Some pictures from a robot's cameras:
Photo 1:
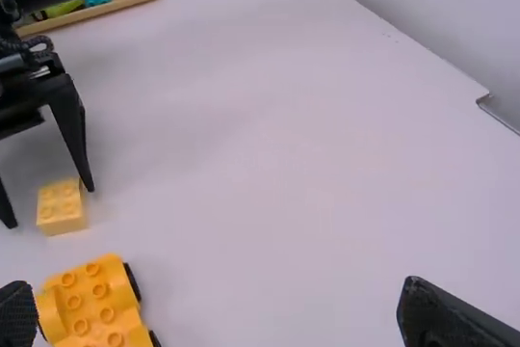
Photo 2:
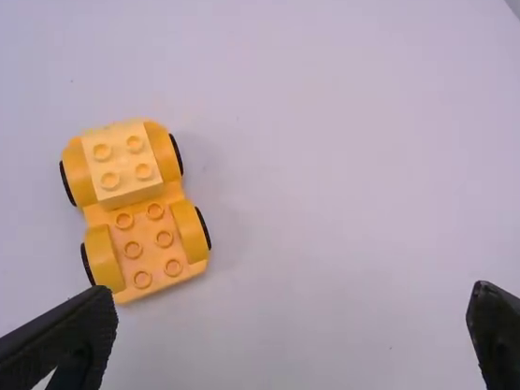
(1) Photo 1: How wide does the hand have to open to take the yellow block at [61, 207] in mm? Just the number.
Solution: 33
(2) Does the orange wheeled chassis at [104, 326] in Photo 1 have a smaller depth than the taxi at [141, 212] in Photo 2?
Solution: No
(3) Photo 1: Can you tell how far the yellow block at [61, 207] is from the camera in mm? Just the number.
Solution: 274
